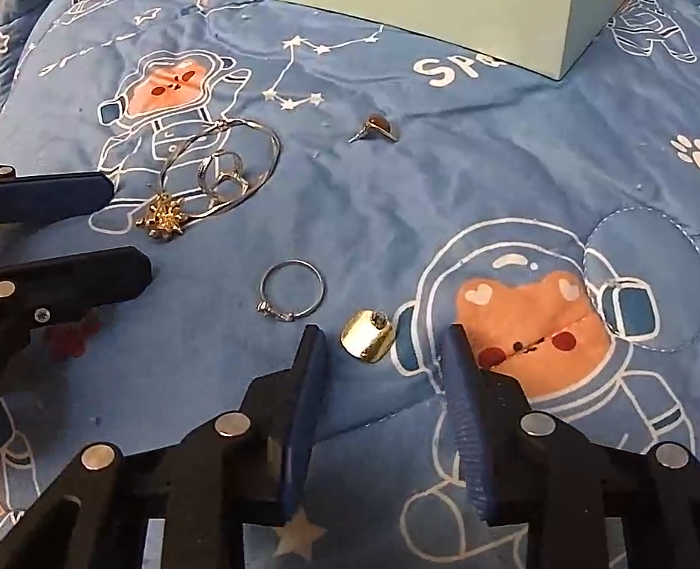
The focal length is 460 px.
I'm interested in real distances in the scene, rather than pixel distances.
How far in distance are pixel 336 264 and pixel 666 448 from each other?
105 millimetres

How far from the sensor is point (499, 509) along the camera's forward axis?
66 millimetres

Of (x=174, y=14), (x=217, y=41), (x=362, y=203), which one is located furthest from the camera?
(x=174, y=14)

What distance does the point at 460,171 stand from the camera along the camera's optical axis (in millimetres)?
154

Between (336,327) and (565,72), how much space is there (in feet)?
0.508

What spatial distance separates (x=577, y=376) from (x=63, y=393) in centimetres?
15.0

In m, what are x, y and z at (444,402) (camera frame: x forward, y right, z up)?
(0.115, 0.024, -0.031)

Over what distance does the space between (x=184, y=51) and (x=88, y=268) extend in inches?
6.51

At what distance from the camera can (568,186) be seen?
0.145 meters

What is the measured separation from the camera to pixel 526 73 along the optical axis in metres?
0.177

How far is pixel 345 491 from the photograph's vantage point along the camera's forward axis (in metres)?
0.105

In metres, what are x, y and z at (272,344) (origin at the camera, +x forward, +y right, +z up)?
(0.128, -0.022, -0.017)

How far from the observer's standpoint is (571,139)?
0.510 feet

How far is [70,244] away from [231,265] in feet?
0.231

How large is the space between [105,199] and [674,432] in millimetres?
211

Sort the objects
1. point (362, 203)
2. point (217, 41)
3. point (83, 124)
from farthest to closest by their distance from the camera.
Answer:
point (217, 41) → point (83, 124) → point (362, 203)

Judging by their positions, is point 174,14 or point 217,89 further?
point 174,14

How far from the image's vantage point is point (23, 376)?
0.122 meters

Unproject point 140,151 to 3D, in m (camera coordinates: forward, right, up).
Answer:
(0.178, -0.092, 0.055)

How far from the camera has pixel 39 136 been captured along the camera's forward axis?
19.8cm

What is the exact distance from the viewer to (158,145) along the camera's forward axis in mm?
179

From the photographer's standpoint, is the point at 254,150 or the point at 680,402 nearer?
the point at 680,402
